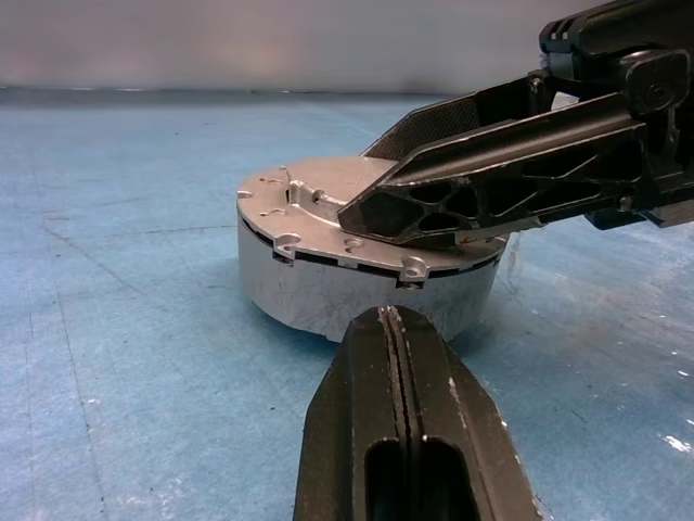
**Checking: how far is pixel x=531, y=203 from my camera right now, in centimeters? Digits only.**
10.6

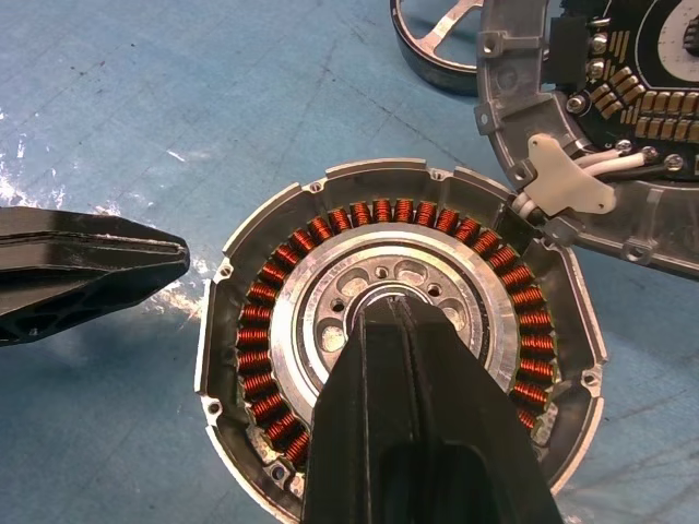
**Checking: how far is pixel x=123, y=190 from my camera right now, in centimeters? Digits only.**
17.6

